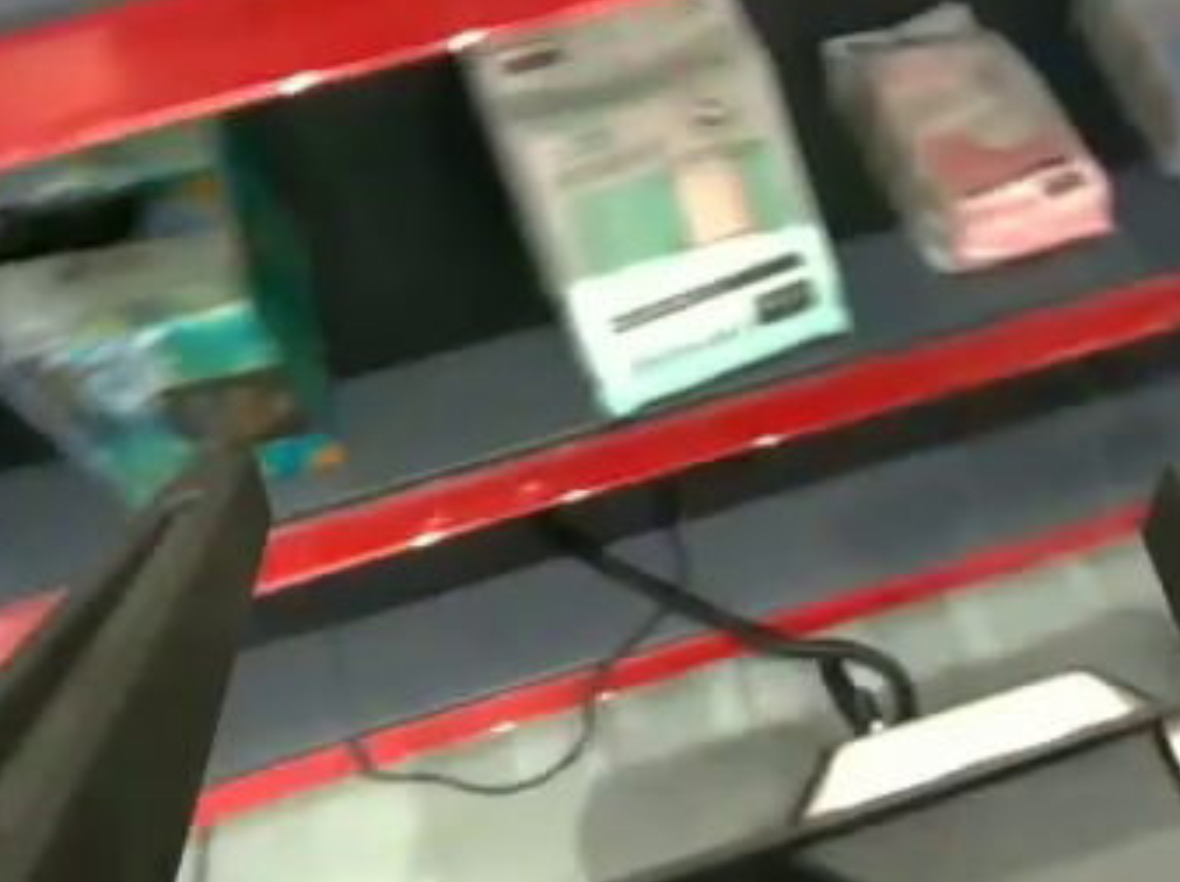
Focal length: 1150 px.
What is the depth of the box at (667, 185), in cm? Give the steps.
True span ≈ 17.8 cm
Opposite edges: (530, 237), (792, 139)
Apparent span = √((792 − 530)² + (237 − 139)²) = 280 px
Depth = focal length × true span ÷ apparent span = 1150 × 17.8 ÷ 280 = 73.1 cm
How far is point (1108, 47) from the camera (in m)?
0.86
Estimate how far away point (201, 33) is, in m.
0.38
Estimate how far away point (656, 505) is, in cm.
113.9
